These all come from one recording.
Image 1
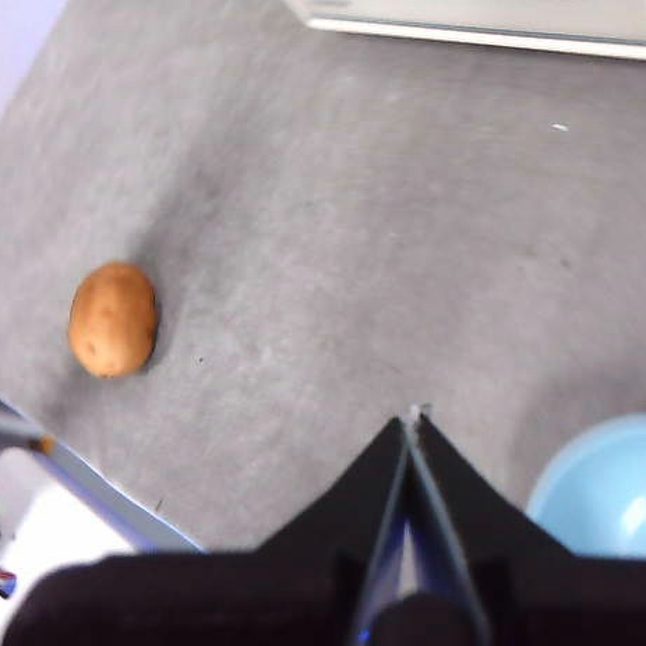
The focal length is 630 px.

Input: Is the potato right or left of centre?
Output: left
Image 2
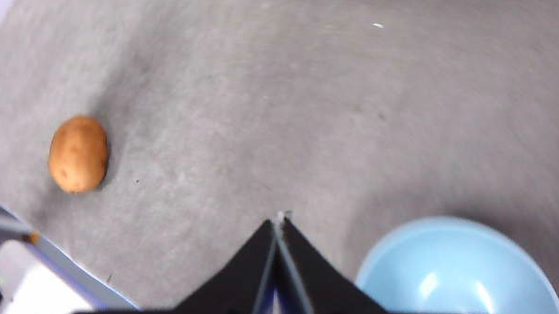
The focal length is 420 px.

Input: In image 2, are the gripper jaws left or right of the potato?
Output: right
